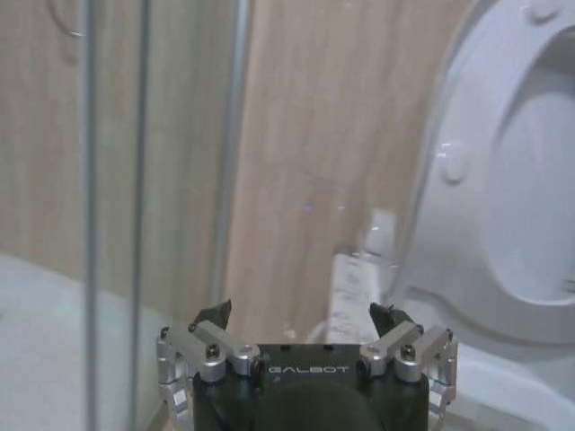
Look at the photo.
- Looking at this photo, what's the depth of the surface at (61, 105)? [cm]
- 79.7 centimetres
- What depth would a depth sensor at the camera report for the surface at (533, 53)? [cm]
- 40.8 centimetres
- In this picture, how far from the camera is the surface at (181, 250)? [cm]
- 66.4 centimetres
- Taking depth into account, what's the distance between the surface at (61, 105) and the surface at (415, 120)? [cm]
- 94.9 centimetres
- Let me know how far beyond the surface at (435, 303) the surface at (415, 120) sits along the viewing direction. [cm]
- 24.5 centimetres
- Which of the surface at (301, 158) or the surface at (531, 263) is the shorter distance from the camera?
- The surface at (531, 263)
